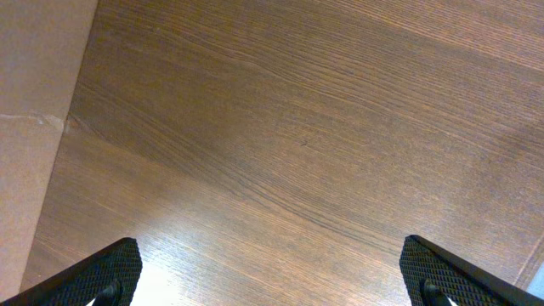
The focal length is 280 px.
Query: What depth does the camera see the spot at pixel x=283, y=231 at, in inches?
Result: approx. 14.7 in
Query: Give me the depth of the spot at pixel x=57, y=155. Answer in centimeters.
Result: approx. 43.0 cm
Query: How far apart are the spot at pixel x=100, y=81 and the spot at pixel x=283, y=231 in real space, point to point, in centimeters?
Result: approx. 34.9 cm
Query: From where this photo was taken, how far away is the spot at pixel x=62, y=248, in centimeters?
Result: approx. 43.6 cm
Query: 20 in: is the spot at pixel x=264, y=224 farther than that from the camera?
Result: no
